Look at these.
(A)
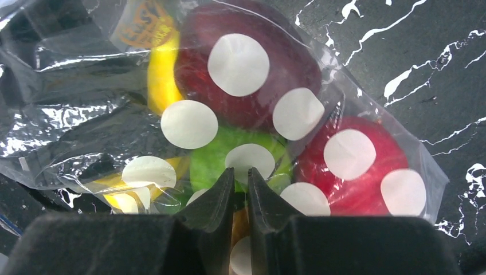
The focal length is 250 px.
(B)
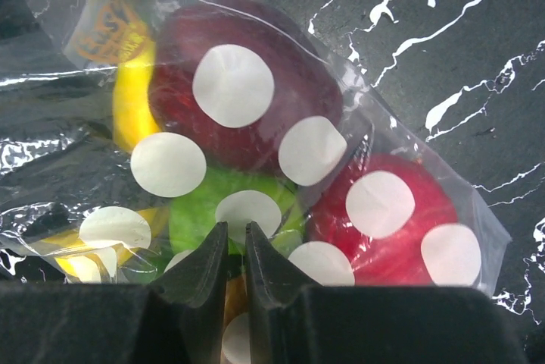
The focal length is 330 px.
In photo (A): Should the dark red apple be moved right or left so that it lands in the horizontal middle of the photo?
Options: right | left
left
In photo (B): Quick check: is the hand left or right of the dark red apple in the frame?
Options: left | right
left
